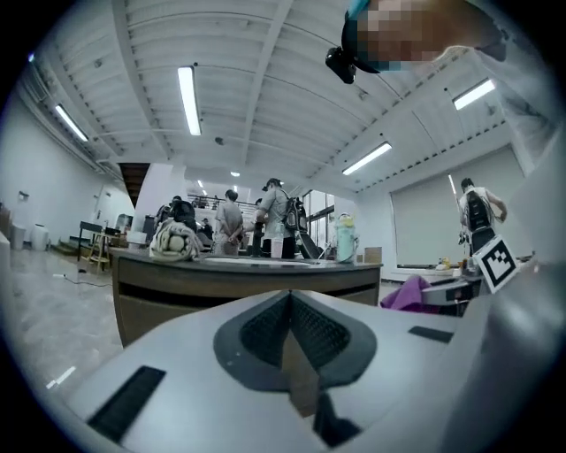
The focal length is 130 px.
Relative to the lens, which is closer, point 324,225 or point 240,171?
point 240,171

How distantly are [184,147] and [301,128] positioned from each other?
2603mm

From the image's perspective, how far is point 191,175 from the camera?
2.879 m

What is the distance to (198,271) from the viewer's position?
230 mm

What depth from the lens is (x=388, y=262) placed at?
308.4 centimetres

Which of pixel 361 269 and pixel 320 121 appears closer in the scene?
pixel 361 269

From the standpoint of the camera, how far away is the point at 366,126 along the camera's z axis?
1801 mm

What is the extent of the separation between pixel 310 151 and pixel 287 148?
1.653ft

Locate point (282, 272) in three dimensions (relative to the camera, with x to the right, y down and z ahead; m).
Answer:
(-0.007, 0.102, 0.288)

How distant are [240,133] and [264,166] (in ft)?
3.763

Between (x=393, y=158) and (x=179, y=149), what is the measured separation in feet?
16.535

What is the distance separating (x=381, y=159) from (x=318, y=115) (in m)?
1.891

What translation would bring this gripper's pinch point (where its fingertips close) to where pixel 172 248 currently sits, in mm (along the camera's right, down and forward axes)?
(-221, -12, 95)

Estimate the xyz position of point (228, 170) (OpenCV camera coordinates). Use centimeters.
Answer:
(-142.1, -139.4, 304.4)

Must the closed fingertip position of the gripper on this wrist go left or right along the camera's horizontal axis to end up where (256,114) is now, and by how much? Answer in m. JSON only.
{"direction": "left", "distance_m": 0.494}

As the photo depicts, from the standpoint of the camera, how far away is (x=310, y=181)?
3730mm

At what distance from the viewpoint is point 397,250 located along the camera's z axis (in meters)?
3.033

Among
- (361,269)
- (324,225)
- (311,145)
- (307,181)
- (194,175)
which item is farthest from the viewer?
(324,225)

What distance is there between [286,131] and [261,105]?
0.658 m

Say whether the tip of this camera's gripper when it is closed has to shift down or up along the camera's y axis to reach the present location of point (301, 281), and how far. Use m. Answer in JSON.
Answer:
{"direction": "down", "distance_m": 0.080}

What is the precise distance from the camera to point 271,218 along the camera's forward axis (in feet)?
4.792

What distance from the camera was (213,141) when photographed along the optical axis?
2.303m

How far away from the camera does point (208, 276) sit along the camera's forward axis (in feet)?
0.773

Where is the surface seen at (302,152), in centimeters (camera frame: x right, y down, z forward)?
(37.3, -161.0, 269.7)

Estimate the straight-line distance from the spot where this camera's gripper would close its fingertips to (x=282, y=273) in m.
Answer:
0.192

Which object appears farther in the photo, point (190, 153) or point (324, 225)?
point (324, 225)

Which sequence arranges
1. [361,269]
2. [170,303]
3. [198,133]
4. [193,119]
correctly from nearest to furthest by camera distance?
[170,303], [361,269], [193,119], [198,133]
